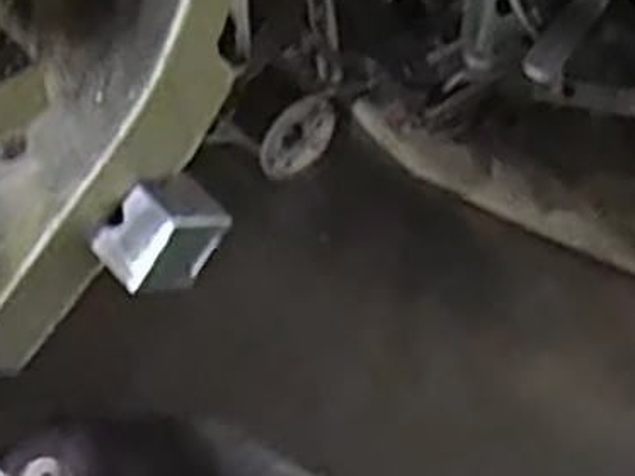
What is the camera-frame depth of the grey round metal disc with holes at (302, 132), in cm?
46.3
